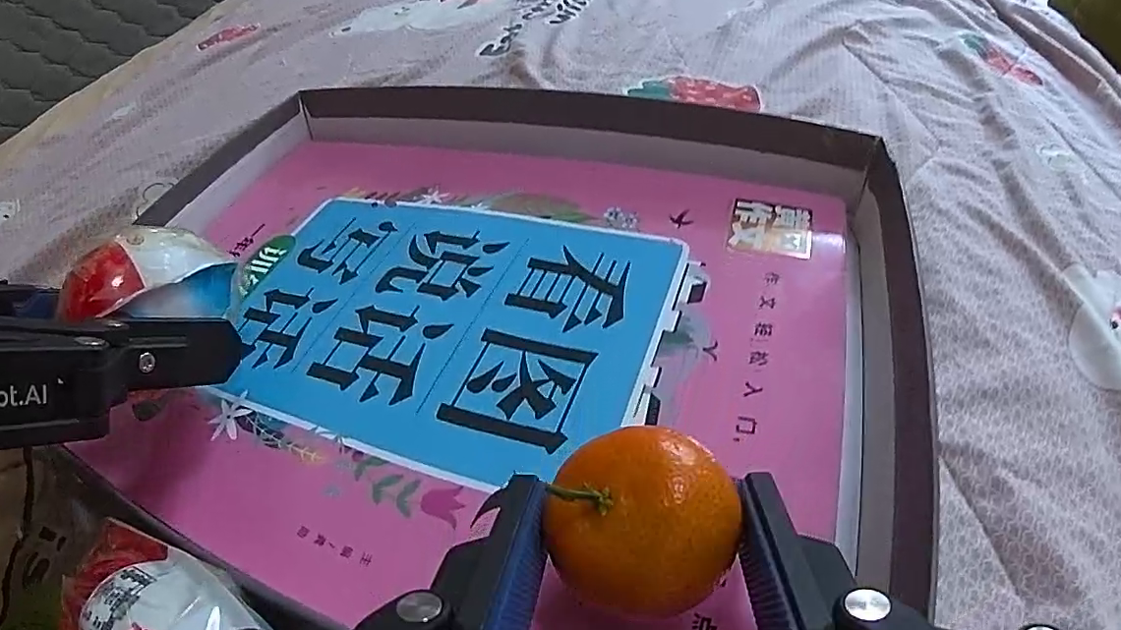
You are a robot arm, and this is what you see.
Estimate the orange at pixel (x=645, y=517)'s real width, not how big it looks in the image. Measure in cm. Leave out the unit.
4
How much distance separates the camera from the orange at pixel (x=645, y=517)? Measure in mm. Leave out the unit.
99
